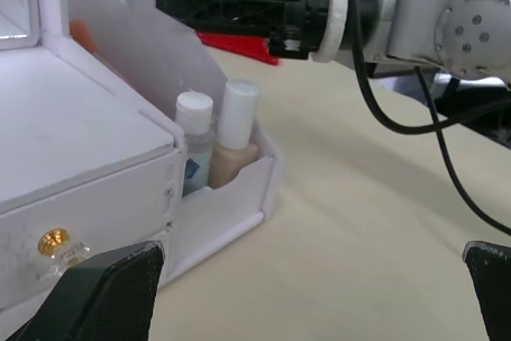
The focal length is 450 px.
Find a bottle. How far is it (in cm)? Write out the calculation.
Position in the image: (235, 152)
Edges: (230, 181), (248, 81)
Apparent span = √((248 - 230)² + (181 - 81)²) = 102 px
Actual span ≈ 7.1 cm
Distance = focal length · actual span / apparent span = 450 · 7.1 / 102 = 31.3 cm
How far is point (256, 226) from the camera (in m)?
0.381
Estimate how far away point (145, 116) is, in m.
0.244
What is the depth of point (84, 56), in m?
0.265
